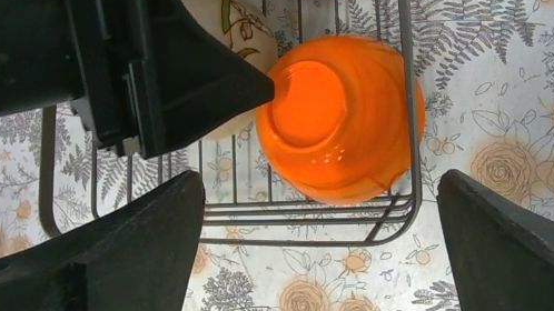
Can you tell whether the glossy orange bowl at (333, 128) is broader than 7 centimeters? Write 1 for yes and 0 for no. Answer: 1
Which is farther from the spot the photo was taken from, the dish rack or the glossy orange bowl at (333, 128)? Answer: dish rack
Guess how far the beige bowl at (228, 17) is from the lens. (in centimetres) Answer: 32.6
